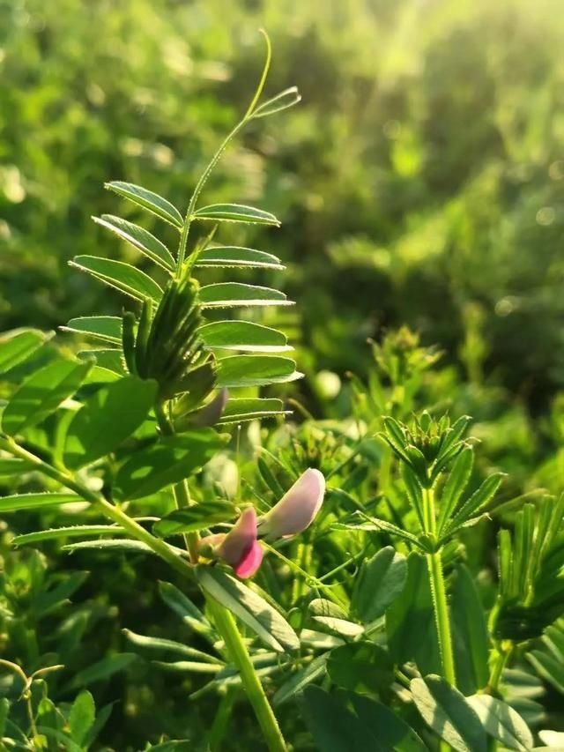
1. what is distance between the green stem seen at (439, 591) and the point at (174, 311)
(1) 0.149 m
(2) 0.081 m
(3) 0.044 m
(2) 0.081 m
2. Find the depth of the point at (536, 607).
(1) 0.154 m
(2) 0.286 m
(2) 0.286 m
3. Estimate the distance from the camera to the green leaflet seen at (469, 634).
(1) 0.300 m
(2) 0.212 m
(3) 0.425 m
(1) 0.300 m
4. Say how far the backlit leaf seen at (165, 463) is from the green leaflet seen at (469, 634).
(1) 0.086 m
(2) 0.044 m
(1) 0.086 m
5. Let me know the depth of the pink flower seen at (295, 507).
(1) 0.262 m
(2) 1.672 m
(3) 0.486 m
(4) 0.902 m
(1) 0.262 m
